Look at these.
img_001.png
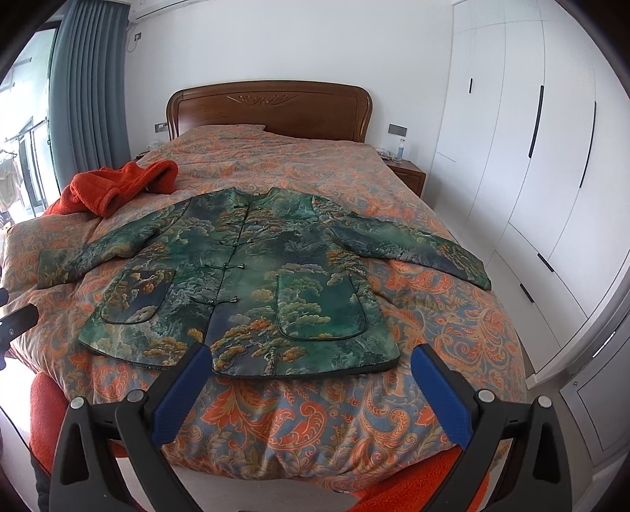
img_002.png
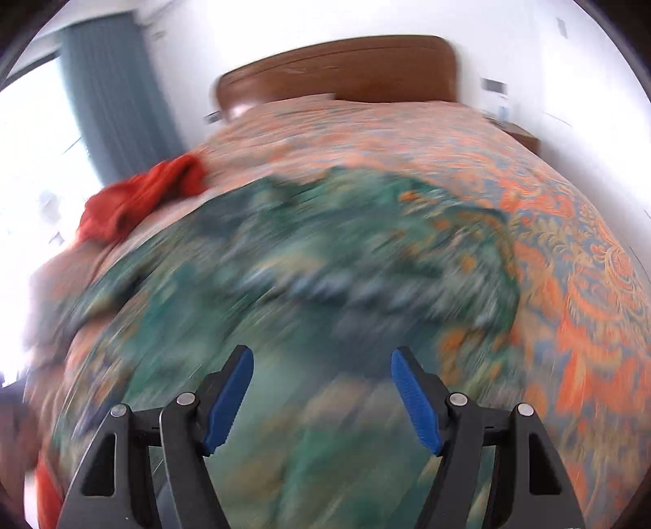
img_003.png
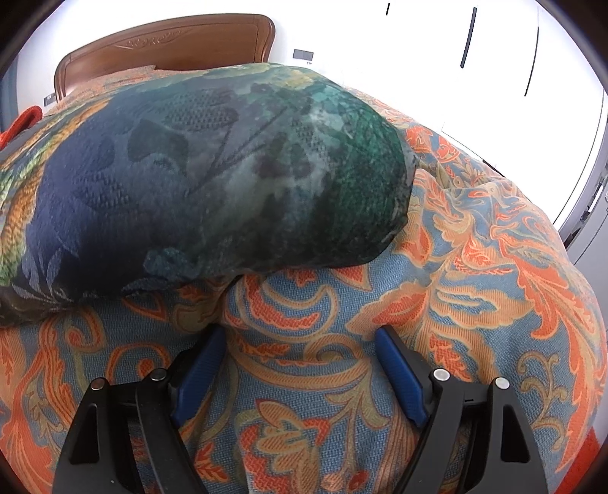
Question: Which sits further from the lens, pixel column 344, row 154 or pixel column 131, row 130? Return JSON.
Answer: {"answer": "pixel column 344, row 154"}

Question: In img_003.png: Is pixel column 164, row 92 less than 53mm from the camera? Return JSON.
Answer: {"answer": false}

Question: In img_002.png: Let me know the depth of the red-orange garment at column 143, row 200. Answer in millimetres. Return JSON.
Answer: {"answer_mm": 606}

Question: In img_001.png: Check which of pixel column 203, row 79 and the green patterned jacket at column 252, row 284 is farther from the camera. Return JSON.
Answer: {"answer": "pixel column 203, row 79"}

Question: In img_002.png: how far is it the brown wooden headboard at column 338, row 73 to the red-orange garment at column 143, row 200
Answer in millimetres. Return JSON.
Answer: {"answer_mm": 1463}

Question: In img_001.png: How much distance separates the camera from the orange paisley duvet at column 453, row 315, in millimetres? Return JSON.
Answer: {"answer_mm": 394}

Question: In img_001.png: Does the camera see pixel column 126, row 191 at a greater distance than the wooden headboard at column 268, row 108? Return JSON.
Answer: {"answer": false}

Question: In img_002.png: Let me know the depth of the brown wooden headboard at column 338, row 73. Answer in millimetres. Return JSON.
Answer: {"answer_mm": 1256}

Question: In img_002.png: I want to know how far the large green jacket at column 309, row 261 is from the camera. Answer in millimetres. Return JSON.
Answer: {"answer_mm": 286}

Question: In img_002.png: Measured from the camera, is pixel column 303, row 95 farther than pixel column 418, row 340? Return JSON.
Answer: {"answer": true}

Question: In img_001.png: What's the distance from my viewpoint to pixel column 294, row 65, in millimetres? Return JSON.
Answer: {"answer_mm": 1506}

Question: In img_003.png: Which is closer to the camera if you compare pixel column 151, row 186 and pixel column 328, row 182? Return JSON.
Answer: {"answer": "pixel column 151, row 186"}

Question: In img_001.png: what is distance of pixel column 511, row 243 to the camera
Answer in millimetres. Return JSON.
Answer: {"answer_mm": 1104}

